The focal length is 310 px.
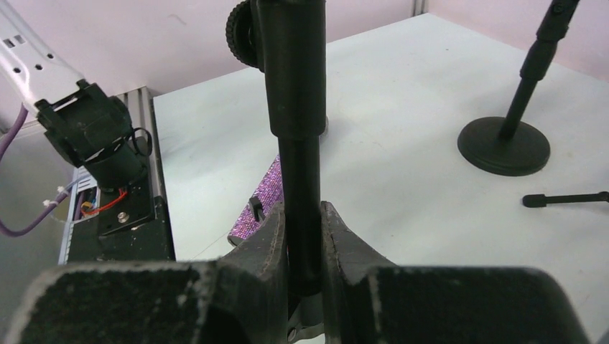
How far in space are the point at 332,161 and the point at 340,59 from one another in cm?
31.9

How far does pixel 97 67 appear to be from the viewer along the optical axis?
62.9 cm

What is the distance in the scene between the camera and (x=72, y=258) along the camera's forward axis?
37.3 centimetres

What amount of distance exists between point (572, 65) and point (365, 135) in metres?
0.425

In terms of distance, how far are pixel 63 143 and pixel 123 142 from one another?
74mm

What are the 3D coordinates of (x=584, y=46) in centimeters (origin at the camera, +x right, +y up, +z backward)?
(48.2, 22.1, -53.1)

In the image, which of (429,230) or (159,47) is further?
(159,47)

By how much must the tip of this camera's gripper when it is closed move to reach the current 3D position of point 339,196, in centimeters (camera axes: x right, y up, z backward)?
(4.2, -1.3, -24.8)

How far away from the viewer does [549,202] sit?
340mm

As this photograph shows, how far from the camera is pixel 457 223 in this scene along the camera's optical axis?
1.146 ft

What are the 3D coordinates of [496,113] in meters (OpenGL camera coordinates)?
(0.295, 0.093, -0.476)

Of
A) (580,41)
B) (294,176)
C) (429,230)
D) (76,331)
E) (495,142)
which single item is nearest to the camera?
(76,331)

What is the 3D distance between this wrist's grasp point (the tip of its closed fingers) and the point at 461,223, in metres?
0.269

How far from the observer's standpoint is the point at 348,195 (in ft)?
1.306

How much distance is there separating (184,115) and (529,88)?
0.539m

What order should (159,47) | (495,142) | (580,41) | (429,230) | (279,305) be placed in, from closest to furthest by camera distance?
(279,305), (429,230), (495,142), (580,41), (159,47)

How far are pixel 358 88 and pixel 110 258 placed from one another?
46.7 cm

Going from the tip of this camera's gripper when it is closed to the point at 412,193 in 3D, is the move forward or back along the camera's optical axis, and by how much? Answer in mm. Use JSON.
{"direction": "forward", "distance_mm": 237}

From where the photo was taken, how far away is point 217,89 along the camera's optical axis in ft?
2.098

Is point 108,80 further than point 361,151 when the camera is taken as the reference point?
Yes

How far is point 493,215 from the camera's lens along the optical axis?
351 mm

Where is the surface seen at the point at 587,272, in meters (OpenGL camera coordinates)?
(0.270, -0.096, -0.295)

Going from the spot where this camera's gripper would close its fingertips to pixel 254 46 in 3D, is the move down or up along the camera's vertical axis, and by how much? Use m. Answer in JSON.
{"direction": "up", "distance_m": 0.054}

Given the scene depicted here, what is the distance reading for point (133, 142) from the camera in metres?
0.512

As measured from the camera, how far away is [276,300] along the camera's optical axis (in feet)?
0.217

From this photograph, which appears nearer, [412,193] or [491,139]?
[412,193]

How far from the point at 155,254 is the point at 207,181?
123 millimetres
